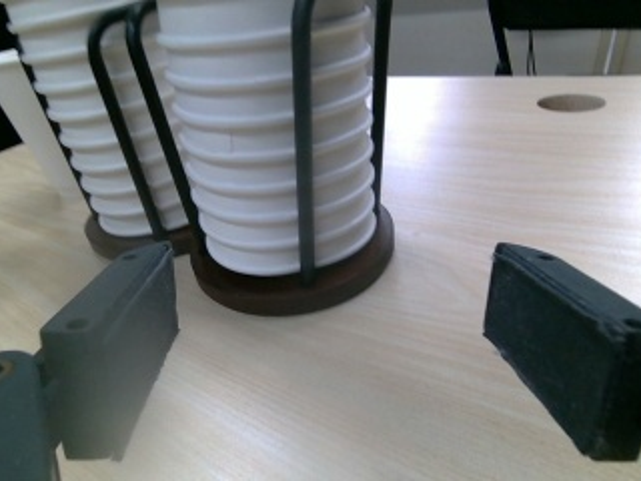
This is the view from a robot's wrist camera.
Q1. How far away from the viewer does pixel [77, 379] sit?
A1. 6.4 cm, roughly.

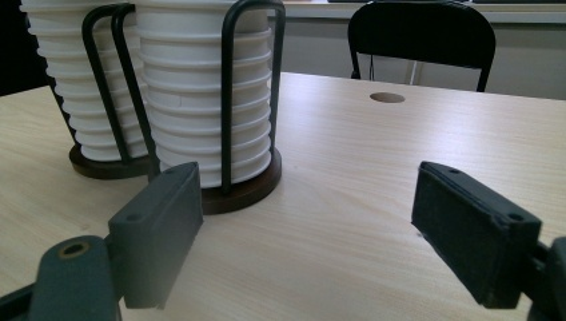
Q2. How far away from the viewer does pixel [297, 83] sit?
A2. 49.6 cm, roughly.

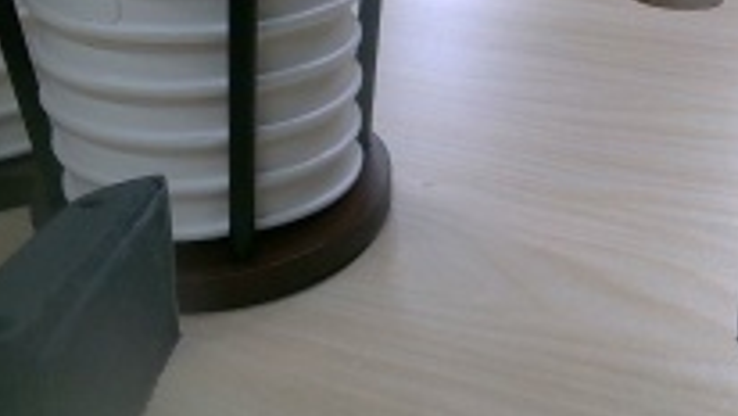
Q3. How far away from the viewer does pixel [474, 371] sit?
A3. 18.5 cm, roughly.

